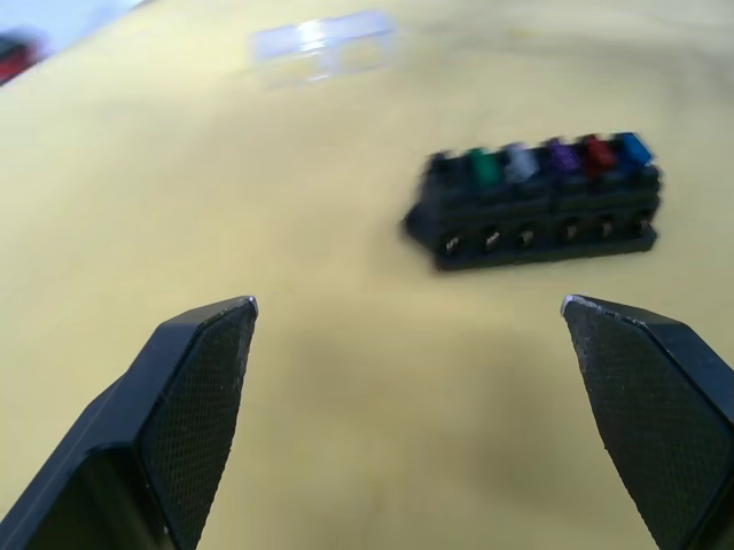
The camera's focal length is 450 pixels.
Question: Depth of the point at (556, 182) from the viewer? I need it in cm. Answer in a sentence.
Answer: The camera is 18.1 centimetres from the point at (556, 182).

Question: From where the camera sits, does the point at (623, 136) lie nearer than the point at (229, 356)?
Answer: no

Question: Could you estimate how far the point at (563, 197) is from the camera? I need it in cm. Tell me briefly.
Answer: Approximately 18.1 centimetres.

